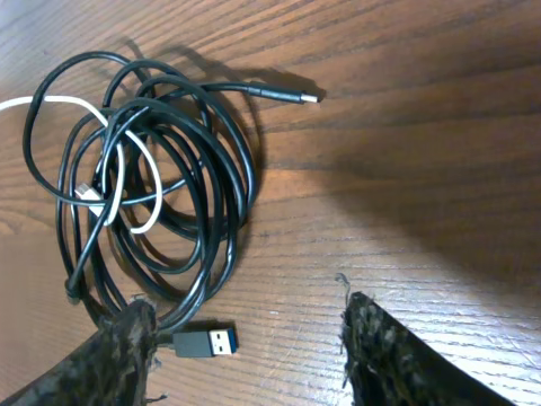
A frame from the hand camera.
Prompt: How far does the spot at pixel (300, 203) sit from the spot at pixel (257, 158) in millimeters?
Response: 32 mm

Prompt: How far is the spot at pixel (222, 99) located from the spot at pixel (124, 217) in millimeters?
Response: 103 mm

Prompt: Going by depth from the camera, is the spot at pixel (124, 217) the nearer one relative to the spot at pixel (300, 203)?
Response: No

Prompt: What distance separates the spot at pixel (256, 201) from the camera in millimeters?
Response: 177 mm

